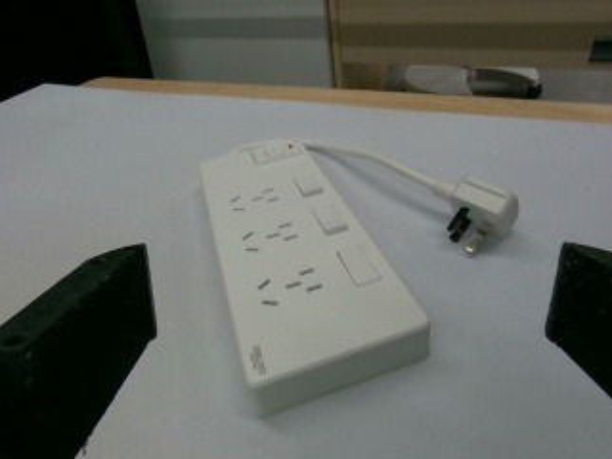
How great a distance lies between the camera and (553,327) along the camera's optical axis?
9.1 cm

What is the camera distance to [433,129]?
1.247 ft

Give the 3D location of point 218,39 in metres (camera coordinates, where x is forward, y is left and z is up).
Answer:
(1.595, 0.334, 0.732)

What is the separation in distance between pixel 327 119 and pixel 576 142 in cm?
22.2

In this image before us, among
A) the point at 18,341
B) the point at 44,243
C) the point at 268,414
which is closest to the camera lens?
the point at 18,341

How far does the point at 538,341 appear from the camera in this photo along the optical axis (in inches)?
7.79

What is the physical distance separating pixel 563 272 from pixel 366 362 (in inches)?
4.48

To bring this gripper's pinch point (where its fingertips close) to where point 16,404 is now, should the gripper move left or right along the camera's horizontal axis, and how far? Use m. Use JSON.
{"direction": "left", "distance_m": 0.051}

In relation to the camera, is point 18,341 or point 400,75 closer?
point 18,341

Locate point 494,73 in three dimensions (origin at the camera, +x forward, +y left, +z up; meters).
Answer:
(1.783, -0.817, 0.676)

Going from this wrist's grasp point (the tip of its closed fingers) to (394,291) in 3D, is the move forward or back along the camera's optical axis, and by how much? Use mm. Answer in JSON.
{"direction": "forward", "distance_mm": 89}

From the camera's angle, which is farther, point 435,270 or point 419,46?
point 419,46

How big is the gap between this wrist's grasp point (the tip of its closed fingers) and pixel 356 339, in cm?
8.3

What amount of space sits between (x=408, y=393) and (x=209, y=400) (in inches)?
3.62

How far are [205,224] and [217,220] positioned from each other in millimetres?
44

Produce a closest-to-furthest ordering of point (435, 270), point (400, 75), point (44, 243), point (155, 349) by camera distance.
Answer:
point (155, 349) → point (435, 270) → point (44, 243) → point (400, 75)

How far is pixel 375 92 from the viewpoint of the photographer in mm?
519

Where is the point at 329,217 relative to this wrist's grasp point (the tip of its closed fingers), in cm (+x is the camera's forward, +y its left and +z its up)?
(14.0, -0.4, 1.4)

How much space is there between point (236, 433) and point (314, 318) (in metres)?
0.060

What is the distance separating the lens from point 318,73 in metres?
1.533

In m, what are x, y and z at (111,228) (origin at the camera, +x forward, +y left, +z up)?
(0.318, 0.148, 0.001)

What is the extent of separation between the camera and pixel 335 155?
0.365 m

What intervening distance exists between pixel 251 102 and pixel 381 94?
160mm

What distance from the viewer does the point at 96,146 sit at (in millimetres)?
448

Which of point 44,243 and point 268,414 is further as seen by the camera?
point 44,243

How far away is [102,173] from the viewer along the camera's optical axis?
394 millimetres

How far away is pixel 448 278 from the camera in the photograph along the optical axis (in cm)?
23.7
